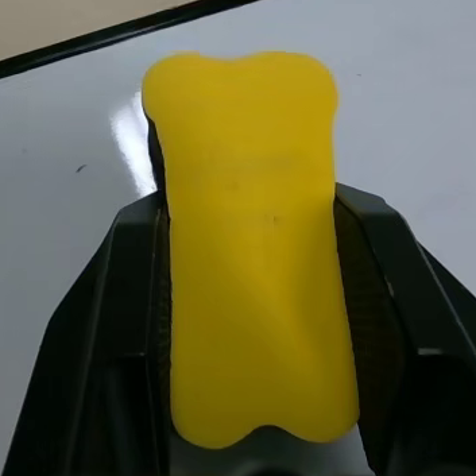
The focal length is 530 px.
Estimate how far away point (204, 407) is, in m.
0.079
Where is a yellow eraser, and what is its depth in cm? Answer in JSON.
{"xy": [260, 356], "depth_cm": 8.0}
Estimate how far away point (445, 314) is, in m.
0.065
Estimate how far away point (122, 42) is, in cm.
13.4
